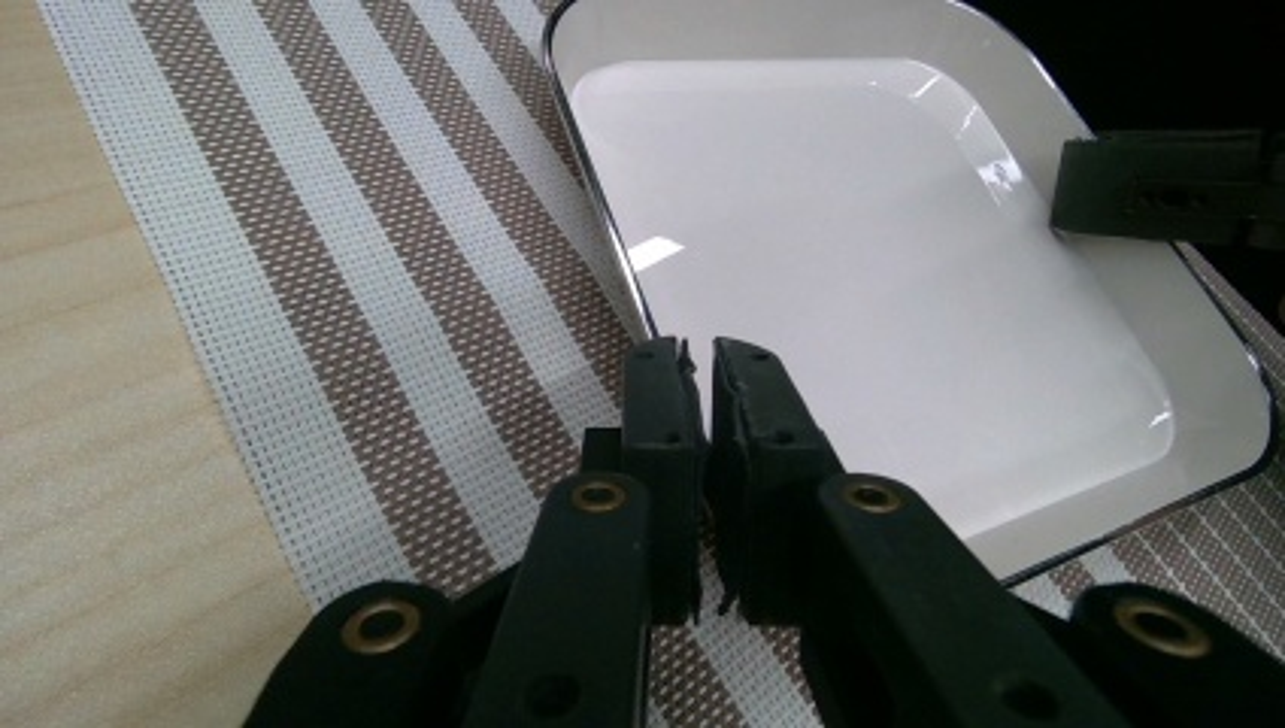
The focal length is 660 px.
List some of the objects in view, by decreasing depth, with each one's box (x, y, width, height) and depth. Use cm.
white tray: [546, 0, 724, 576]; 17.8 cm
striped placemat: [42, 0, 1243, 725]; 12.7 cm

